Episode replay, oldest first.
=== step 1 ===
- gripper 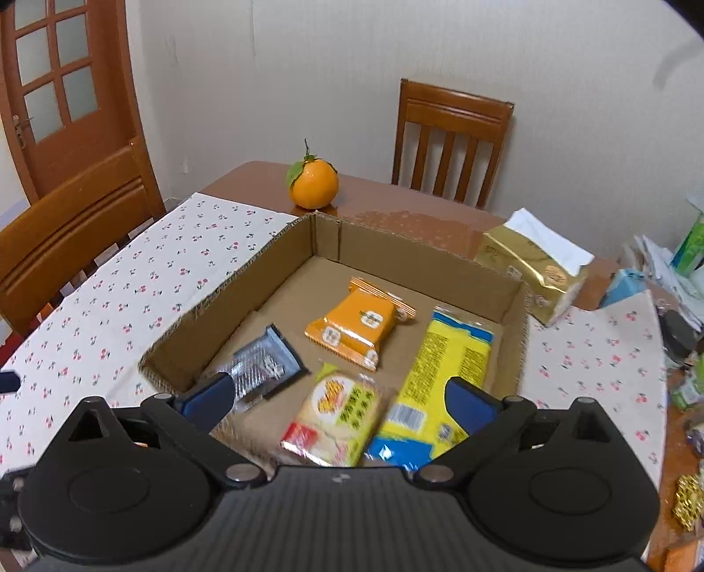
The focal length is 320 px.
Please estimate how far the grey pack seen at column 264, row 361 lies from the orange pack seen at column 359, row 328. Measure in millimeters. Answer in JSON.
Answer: {"estimate_mm": 86}
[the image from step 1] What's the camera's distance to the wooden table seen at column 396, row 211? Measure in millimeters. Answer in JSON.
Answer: {"estimate_mm": 508}
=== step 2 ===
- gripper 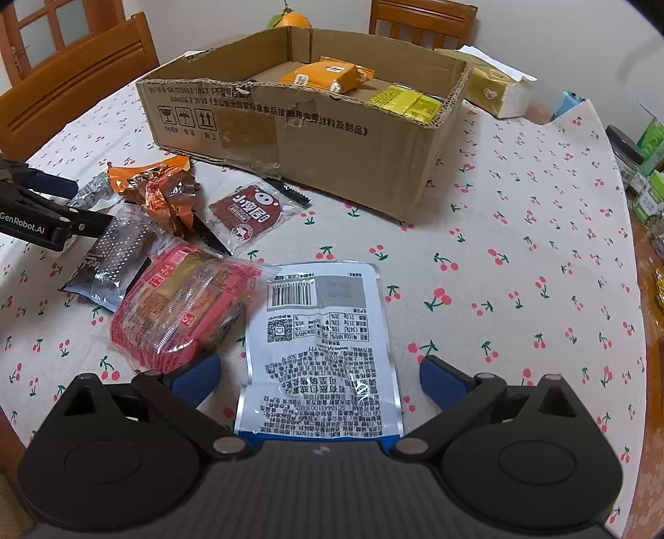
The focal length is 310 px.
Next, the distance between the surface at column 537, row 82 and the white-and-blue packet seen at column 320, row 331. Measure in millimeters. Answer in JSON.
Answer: {"estimate_mm": 1299}
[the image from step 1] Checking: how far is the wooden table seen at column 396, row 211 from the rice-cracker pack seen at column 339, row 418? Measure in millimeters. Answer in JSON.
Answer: {"estimate_mm": 371}
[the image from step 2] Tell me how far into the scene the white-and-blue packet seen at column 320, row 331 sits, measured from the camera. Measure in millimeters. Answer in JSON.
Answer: {"estimate_mm": 159}
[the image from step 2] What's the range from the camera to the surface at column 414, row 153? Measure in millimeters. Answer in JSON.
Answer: {"estimate_mm": 154}
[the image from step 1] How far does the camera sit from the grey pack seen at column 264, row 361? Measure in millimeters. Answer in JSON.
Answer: {"estimate_mm": 266}
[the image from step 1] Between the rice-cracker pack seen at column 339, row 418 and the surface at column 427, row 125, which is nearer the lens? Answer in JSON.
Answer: {"estimate": "rice-cracker pack seen at column 339, row 418"}
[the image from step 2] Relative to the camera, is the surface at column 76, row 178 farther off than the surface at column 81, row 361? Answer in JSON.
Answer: {"estimate": true}
